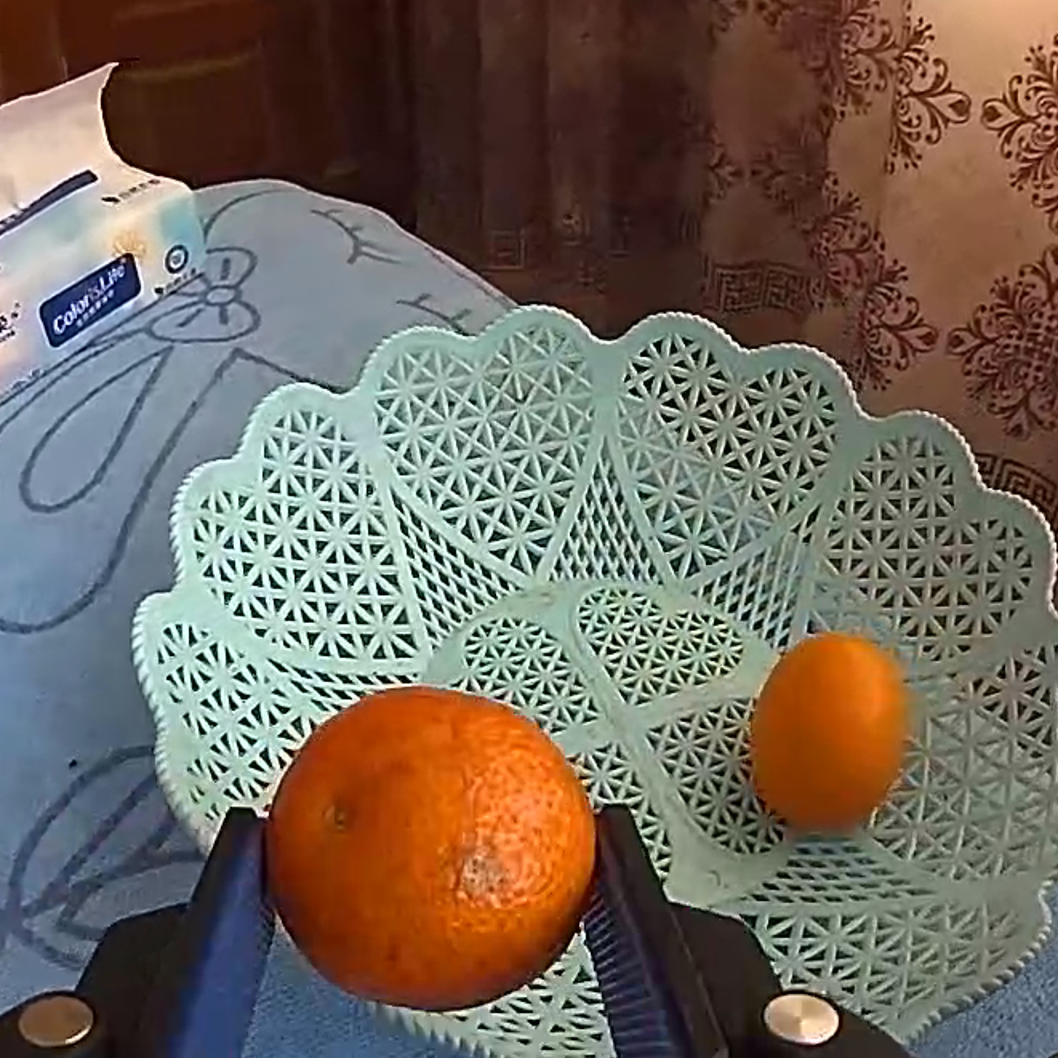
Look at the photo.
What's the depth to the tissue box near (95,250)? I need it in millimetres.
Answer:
360 millimetres from the camera.
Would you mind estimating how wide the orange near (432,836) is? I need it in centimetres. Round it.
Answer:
4 centimetres or so.
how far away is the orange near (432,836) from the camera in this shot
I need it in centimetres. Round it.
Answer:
Maybe 10 centimetres.
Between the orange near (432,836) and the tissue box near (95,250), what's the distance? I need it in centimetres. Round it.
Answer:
It's about 33 centimetres.
